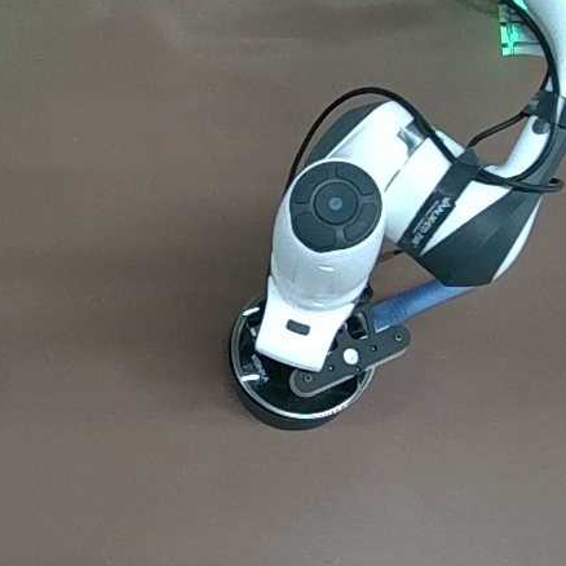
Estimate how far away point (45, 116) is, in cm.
121.3
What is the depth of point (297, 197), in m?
0.629
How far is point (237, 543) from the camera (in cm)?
102.3
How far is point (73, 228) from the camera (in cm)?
115.9
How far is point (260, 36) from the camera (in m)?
1.247
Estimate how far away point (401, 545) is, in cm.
102.3
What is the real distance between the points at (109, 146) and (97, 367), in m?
0.326
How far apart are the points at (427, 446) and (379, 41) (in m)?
0.607
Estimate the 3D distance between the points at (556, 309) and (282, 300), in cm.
54.1
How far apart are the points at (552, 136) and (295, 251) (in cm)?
21.5
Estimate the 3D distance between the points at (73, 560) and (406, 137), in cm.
64.2
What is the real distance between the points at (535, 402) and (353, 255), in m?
0.568
